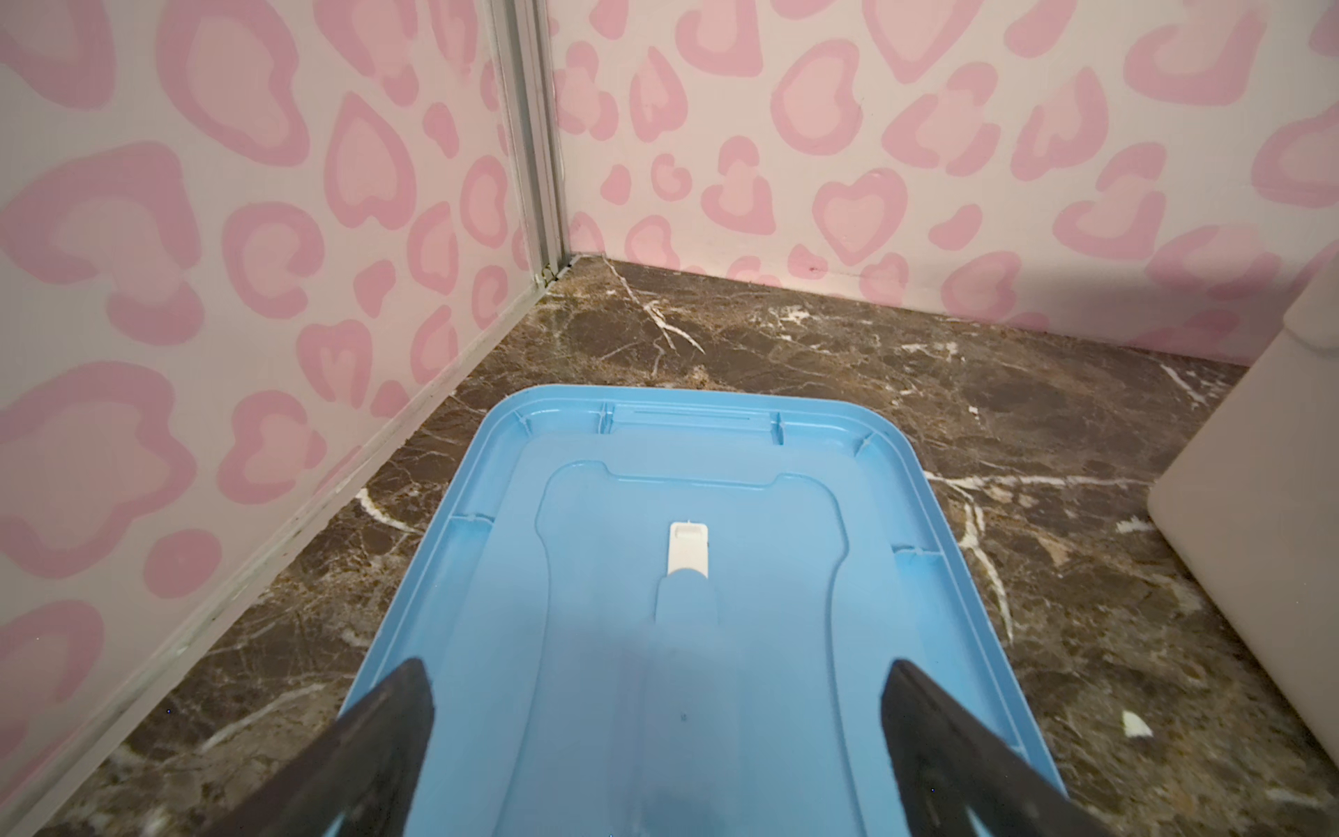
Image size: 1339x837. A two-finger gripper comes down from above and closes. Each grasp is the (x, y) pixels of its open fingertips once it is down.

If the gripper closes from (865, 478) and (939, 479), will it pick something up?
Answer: Yes

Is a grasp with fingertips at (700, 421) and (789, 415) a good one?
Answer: No

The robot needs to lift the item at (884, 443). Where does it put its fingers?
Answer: [[681, 451], [683, 383]]

